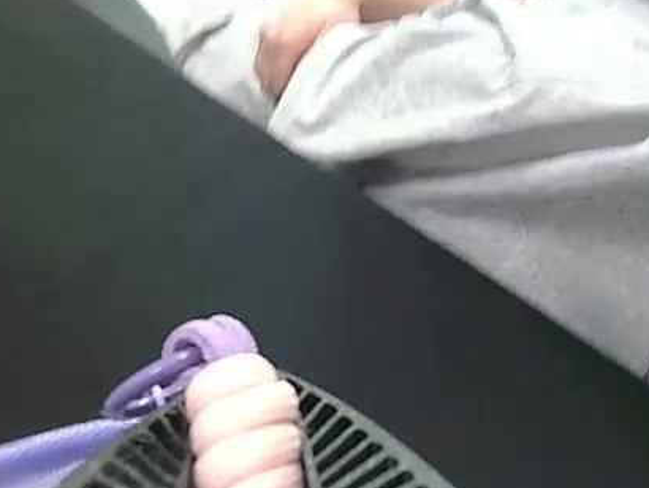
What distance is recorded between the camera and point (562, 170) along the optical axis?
1.553 ft

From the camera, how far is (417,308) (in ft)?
1.55

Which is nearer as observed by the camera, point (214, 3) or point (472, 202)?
point (472, 202)

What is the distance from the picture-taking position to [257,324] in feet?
1.45

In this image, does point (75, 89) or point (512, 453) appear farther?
point (75, 89)

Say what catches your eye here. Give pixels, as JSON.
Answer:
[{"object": "pink pull cord", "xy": [239, 468]}]

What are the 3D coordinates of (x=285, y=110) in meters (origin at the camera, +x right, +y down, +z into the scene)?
(-0.033, -0.114, 0.611)

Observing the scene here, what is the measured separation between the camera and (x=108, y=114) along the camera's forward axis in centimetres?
53.1

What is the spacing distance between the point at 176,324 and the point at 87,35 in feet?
0.94

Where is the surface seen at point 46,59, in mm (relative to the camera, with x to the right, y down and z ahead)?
(-216, -143, 556)

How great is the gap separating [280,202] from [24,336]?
0.639ft

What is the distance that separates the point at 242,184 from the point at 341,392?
17.3 cm

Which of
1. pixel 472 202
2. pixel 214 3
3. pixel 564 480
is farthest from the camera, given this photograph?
pixel 214 3

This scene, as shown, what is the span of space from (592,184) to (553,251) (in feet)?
0.24

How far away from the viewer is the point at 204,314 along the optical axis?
438 mm

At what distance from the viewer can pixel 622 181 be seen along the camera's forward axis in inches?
17.39

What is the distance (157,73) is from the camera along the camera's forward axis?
572mm

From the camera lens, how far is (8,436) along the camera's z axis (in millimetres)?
365
